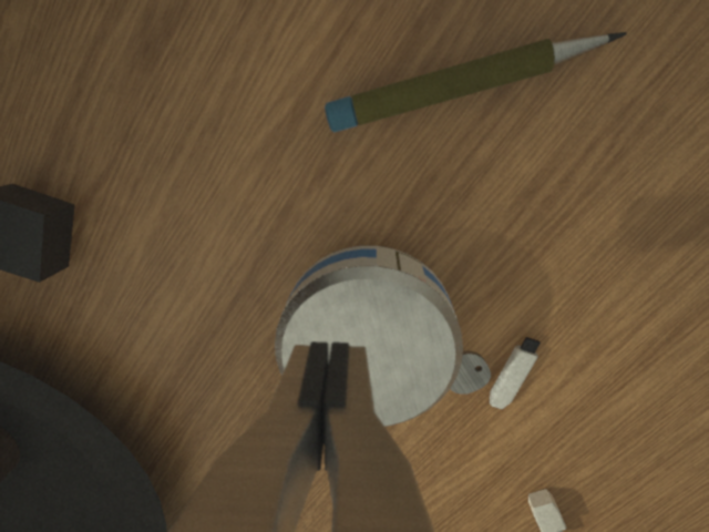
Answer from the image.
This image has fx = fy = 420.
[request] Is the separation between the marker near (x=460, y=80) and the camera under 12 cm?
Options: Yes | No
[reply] No
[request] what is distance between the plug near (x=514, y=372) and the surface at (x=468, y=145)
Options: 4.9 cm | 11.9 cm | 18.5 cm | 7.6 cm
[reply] 11.9 cm
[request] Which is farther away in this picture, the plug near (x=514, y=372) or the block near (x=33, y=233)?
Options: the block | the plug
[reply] the plug
